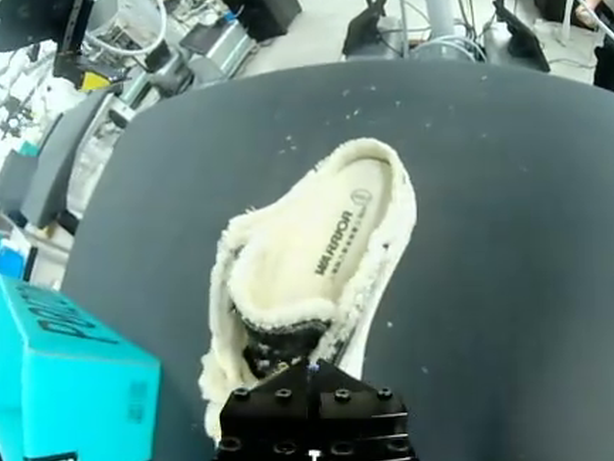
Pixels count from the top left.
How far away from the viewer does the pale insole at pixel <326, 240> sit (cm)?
Somewhere near 21.1 centimetres.
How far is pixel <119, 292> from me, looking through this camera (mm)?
Pixel <119, 292> sits about 347 millimetres away.
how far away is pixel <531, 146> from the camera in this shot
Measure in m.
I'd estimate 0.204 metres.
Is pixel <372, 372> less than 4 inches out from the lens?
nope
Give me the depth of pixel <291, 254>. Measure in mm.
I'd estimate 199 millimetres.
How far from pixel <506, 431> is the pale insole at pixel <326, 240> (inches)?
About 7.6 inches, straight-line.
